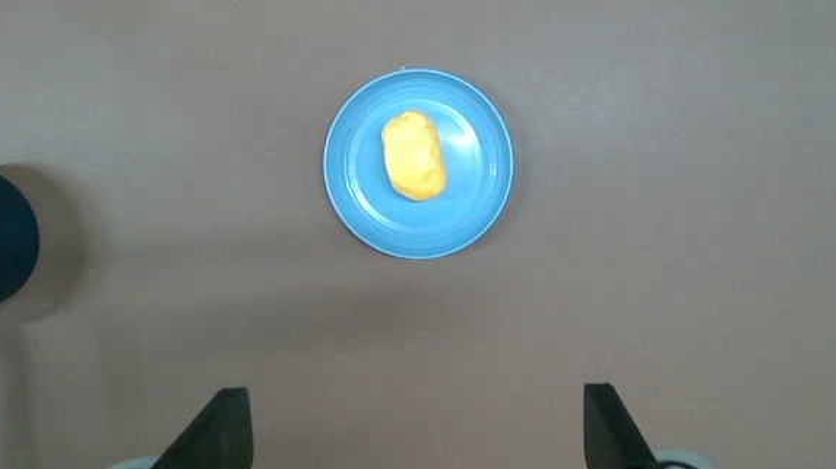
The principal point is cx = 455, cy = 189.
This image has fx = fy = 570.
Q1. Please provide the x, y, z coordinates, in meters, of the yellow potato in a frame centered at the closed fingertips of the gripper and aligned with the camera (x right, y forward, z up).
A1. (-0.032, 0.391, 0.111)

